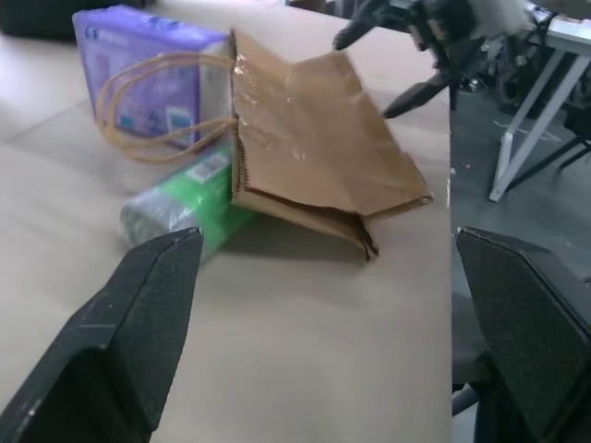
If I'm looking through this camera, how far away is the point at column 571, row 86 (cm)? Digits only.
121.6
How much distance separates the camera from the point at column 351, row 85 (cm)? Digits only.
28.8
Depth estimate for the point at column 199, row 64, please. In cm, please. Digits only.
26.6
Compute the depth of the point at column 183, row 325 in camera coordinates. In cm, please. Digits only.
8.4
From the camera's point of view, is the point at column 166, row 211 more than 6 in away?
yes
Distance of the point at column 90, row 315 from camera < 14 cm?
yes
